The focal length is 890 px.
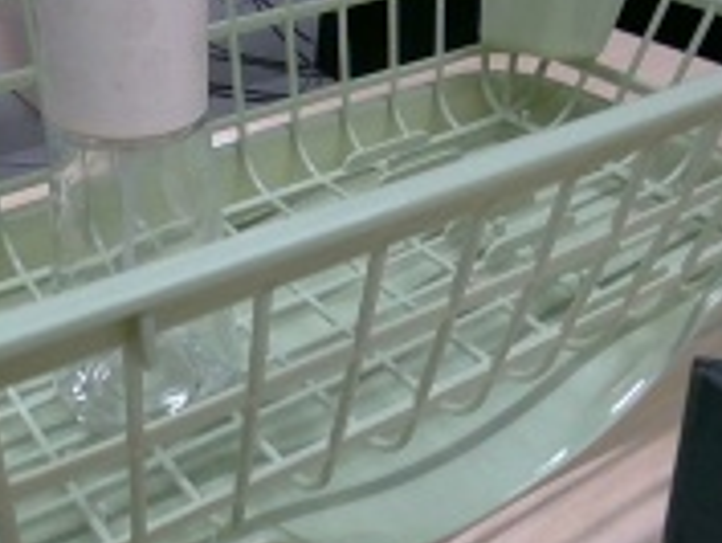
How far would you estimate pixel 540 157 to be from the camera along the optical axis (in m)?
0.199

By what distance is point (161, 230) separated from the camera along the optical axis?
24.1 centimetres

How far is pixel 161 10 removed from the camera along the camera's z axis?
8.39 inches

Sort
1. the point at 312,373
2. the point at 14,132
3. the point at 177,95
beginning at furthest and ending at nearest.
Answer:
the point at 14,132 > the point at 177,95 > the point at 312,373

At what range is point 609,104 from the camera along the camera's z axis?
0.477 metres

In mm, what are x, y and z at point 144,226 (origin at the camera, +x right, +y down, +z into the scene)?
(-60, -12, 239)

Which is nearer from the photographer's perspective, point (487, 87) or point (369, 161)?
point (369, 161)

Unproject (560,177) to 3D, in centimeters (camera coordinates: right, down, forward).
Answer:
(4.4, -2.1, 21.1)

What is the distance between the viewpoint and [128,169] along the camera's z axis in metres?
0.231

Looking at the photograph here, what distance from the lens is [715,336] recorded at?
403mm

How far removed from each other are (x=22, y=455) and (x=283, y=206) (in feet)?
0.573

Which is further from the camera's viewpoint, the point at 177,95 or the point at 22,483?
the point at 177,95

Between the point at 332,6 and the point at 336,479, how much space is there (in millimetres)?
227

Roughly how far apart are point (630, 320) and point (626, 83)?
157mm

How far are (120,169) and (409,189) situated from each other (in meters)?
0.089

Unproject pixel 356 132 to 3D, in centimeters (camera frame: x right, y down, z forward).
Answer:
(-0.4, -6.9, 45.3)

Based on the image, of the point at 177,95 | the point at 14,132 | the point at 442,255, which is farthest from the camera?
the point at 14,132

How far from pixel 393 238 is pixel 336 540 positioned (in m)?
0.127

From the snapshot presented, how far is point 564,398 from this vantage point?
34.5cm

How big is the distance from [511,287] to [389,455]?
10.1cm

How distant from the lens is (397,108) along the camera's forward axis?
467 mm

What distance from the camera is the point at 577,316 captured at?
0.292 metres

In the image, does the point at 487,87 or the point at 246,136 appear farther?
the point at 487,87
